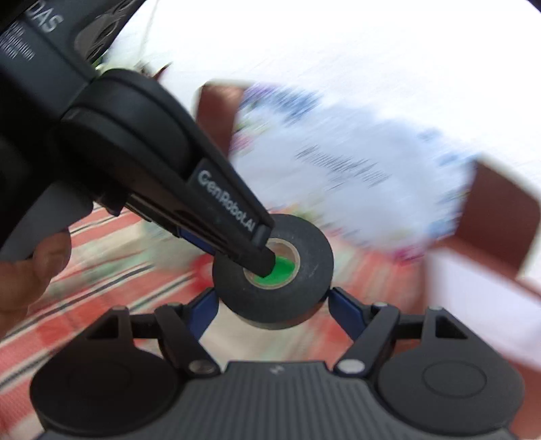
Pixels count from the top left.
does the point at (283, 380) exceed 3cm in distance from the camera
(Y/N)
Y
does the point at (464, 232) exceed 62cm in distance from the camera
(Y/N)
N
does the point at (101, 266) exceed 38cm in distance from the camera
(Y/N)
N
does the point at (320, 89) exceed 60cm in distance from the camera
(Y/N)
N
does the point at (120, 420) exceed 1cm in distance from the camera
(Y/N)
Y
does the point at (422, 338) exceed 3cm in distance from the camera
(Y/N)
Y
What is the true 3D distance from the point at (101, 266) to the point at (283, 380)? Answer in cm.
27.4cm
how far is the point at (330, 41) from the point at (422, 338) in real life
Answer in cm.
41.2cm
